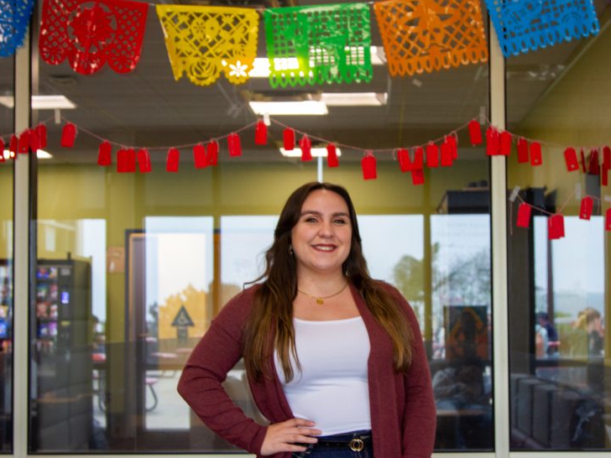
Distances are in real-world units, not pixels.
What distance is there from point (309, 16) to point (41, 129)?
1.15m

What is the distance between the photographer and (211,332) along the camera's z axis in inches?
90.4

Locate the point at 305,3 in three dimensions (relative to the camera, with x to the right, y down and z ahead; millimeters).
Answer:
(-2, -954, 3581)

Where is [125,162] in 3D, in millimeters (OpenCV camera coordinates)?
(-748, -277, 3527)

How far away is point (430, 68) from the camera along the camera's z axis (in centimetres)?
319

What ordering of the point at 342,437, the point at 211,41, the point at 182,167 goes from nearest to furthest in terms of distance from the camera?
1. the point at 342,437
2. the point at 211,41
3. the point at 182,167

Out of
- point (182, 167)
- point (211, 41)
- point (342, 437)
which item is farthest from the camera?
point (182, 167)

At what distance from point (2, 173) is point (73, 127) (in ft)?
1.18

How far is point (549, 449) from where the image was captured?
3.27 meters

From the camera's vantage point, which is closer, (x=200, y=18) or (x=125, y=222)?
(x=200, y=18)

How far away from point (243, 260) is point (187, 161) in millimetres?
578

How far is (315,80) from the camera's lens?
10.8 feet

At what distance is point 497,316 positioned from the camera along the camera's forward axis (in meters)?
3.27

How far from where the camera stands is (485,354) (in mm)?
3561

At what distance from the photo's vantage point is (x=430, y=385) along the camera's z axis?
2.30 meters

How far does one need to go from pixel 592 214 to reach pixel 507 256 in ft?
1.60

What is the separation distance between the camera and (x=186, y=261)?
160 inches

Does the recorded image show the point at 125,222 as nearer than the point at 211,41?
No

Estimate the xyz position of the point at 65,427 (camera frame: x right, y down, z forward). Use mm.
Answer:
(-983, 811, 3479)

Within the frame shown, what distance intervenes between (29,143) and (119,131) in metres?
0.46

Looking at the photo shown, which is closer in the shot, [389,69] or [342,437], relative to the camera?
[342,437]

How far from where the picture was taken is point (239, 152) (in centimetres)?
376

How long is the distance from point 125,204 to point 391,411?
211 cm
